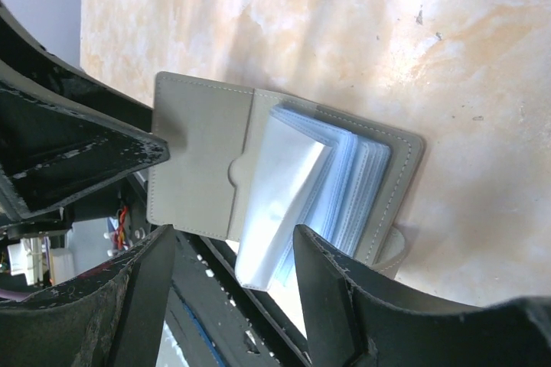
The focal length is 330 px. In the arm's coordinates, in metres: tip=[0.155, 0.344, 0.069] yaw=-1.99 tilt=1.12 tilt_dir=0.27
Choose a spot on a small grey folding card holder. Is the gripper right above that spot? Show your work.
Small grey folding card holder: pixel (210, 114)
Where the gripper would land: (282, 222)
Error right in the image ≈ -0.050 m
Error up in the image ≈ 0.058 m
Image right, in the arm's axes = (cos(yaw), sin(yaw)) = (cos(-1.99), sin(-1.99)) = (-0.407, -0.913)
Image up, in the arm's axes = (-sin(yaw), cos(yaw)) = (0.913, -0.407)
Move = error right × image right + error up × image up = -0.050 × (-0.407, -0.913) + 0.058 × (0.913, -0.407) = (0.073, 0.022) m
Goal = tip + move = (0.155, 0.344) + (0.073, 0.022) = (0.228, 0.366) m
Length of the move = √(0.073² + 0.022²) = 0.076 m
Lined up (within 0.02 m)? 0.076 ≥ 0.02, so no
